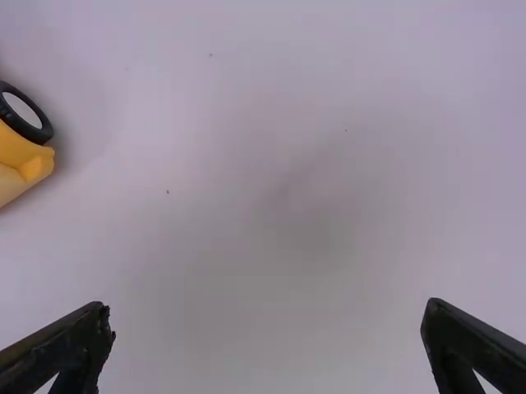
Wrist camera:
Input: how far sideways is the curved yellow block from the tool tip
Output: Looks like 8.9 cm to the left.
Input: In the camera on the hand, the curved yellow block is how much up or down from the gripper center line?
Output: Roughly 3.4 cm up.
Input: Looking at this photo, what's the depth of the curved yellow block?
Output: Looks like 11.8 cm.
